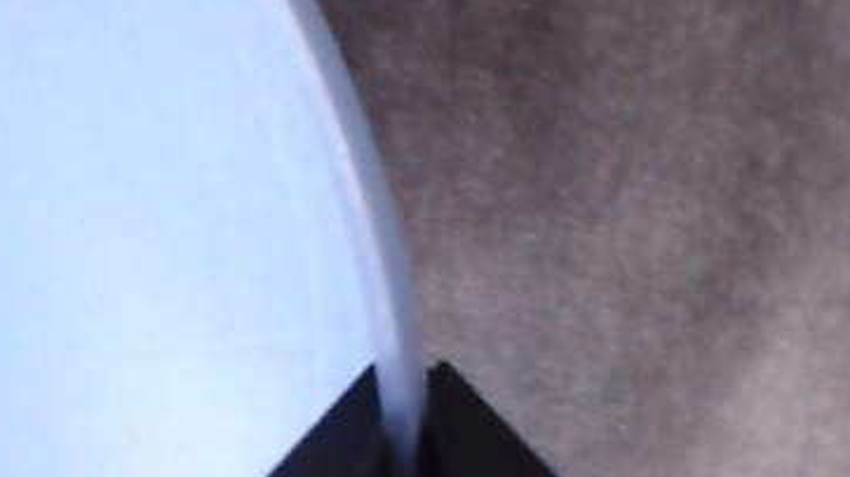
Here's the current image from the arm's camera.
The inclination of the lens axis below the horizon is 65°.
